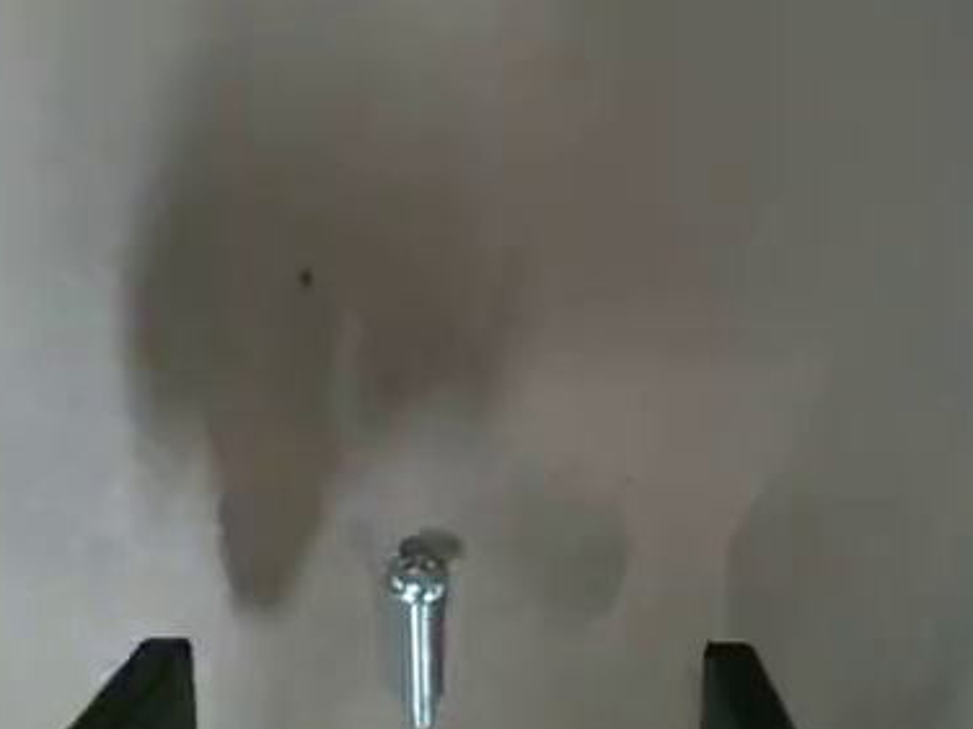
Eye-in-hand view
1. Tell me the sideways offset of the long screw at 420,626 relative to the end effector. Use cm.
0.5 cm to the left.
